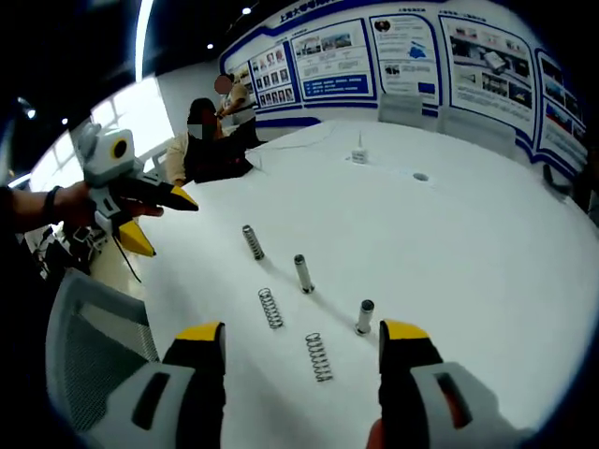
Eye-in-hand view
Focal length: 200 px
> I'm trying to tell which is farther from the camera, the loose spring seen at (318, 355) or pixel (147, 212). Answer in JSON.
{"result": "pixel (147, 212)"}
> Let me know whether pixel (305, 287) is farther from the camera than 0.3 meters. Answer in JSON.
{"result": false}
> Distance of pixel (262, 70) relative to the loose spring seen at (318, 355) (m)? Answer in JSON.
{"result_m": 3.789}
> What distance separates pixel (249, 287) from the camera (m)? Answer in JSON.
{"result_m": 0.252}
> Along the viewing direction, how far away is pixel (262, 70) (m)? Answer in JSON.
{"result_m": 2.497}
> If I'm looking through this camera, how far away is pixel (162, 255) (m)? Answer in JSON.
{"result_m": 0.341}
